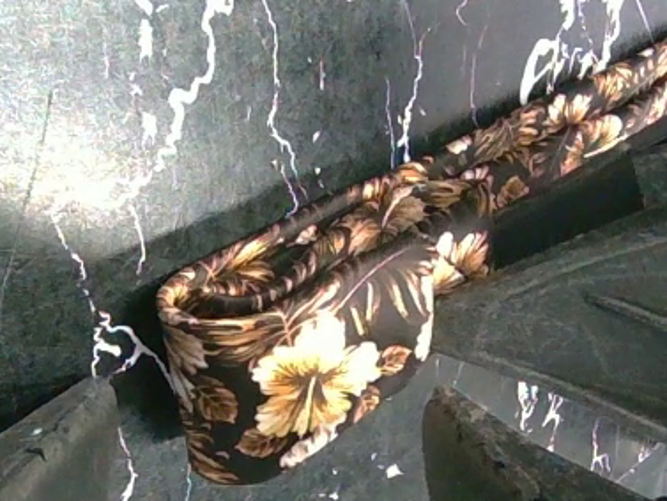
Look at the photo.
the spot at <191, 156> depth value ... 15 cm
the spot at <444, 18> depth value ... 19 cm
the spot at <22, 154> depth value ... 12 cm
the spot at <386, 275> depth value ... 15 cm
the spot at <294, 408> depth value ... 14 cm
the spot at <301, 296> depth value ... 14 cm
